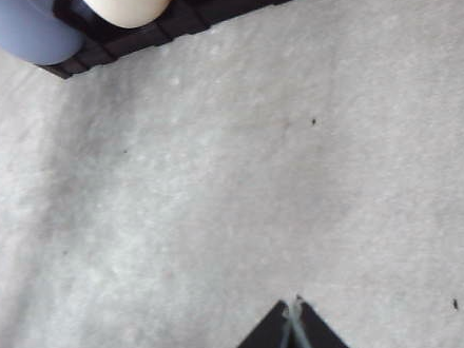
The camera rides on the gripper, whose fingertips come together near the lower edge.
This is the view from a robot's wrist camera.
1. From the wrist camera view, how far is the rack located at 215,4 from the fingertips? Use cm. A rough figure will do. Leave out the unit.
37
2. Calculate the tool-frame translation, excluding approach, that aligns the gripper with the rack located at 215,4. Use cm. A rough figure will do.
7 left, then 10 up
